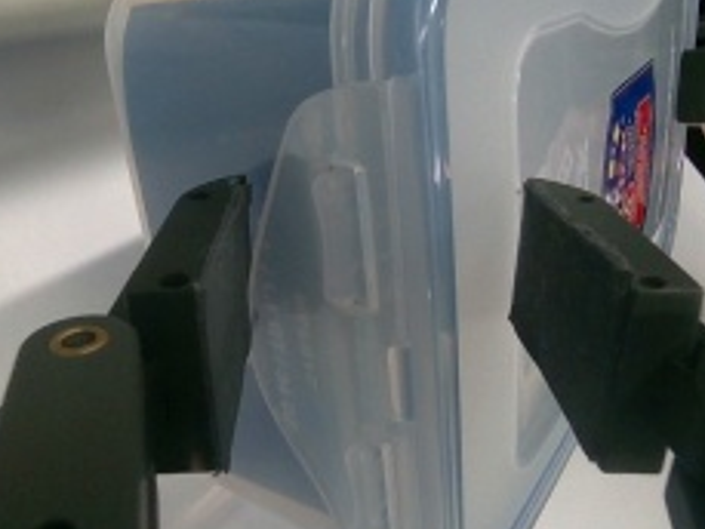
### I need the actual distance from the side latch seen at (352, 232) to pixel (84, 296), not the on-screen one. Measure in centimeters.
About 10.5 centimeters.

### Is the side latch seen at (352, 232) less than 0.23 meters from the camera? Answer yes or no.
yes

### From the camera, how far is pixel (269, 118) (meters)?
That's 0.112 meters.

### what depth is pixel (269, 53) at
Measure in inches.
About 4.2 inches from the camera.

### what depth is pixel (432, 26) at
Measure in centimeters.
Maybe 9.2 centimeters.

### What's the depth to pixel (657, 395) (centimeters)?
8.4 centimeters, roughly.

